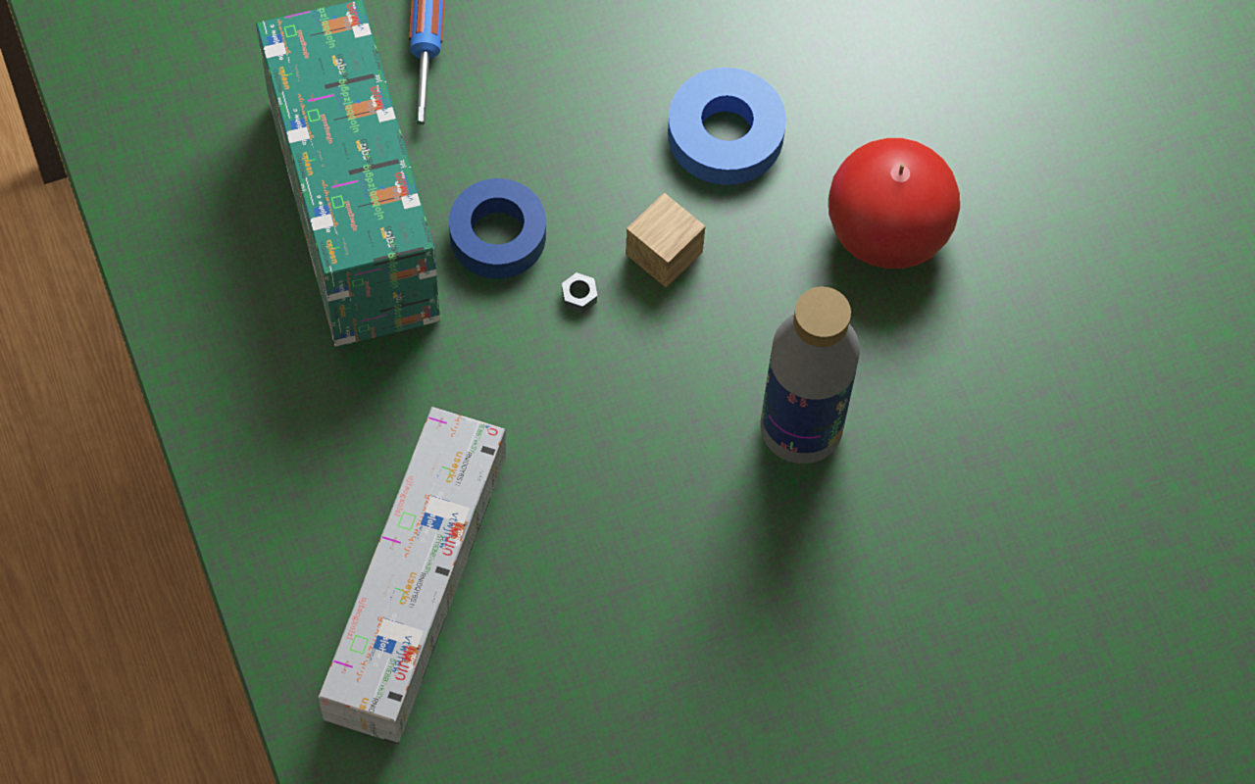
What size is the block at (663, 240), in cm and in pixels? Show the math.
Actual size: about 4.3 cm
Opposite edges: (639, 265), (690, 214)
Apparent size = sqrt((690 - 639)^2 + (265 - 214)^2) = 72 px
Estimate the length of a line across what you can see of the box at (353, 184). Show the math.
Actual size: about 19.3 cm
Opposite edges: (307, 12), (393, 332)
Apparent size = sqrt((393 - 307)^2 + (332 - 12)^2) = 331 px
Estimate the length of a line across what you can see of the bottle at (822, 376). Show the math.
Actual size: about 4.7 cm
Opposite edges: (768, 366), (853, 383)
Apparent size = sqrt((853 - 768)^2 + (383 - 366)^2) = 87 px
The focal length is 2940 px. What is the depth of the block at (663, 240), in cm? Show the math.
Depth = focal length * actual size / apparent size = 2940 * 4.3 / 72 = 175.6 cm
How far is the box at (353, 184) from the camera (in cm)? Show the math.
Depth = focal length * actual size / apparent size = 2940 * 19.3 / 331 = 171.4 cm
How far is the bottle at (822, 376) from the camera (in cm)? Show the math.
Depth = focal length * actual size / apparent size = 2940 * 4.7 / 87 = 158.8 cm
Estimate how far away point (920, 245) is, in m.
1.711
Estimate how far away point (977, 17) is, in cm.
183.5
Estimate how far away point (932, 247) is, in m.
1.718
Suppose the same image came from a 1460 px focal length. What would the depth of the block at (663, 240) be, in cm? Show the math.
Depth = focal length * actual size / apparent size = 1460 * 4.3 / 72 = 87.2 cm
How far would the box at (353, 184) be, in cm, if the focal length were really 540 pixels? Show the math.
Depth = focal length * actual size / apparent size = 540 * 19.3 / 331 = 31.5 cm
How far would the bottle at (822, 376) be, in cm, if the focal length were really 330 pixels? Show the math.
Depth = focal length * actual size / apparent size = 330 * 4.7 / 87 = 17.8 cm
